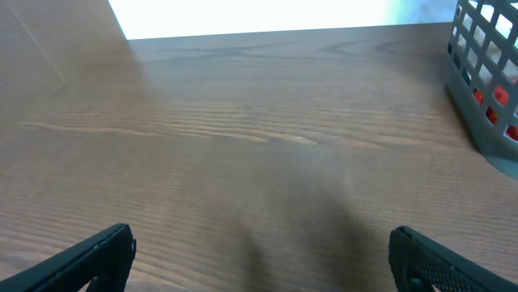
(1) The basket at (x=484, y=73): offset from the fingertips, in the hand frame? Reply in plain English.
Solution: Expressed in the hand's own frame, the displacement to the basket at (x=484, y=73) is 21.7 cm to the right, 2.5 cm up and 18.8 cm forward.
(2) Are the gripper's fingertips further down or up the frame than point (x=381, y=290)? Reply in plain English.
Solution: In the frame, the gripper's fingertips appear further up.
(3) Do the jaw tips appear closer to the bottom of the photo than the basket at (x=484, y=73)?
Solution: Yes.
